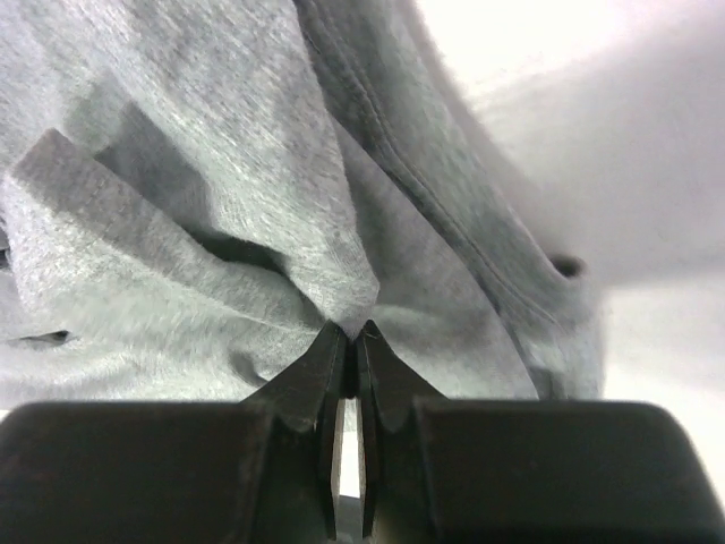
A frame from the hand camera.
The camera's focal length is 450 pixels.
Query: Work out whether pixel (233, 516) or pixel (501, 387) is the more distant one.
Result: Pixel (501, 387)
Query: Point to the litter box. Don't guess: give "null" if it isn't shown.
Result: null
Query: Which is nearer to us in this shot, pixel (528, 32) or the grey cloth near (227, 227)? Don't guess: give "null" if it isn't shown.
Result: Pixel (528, 32)
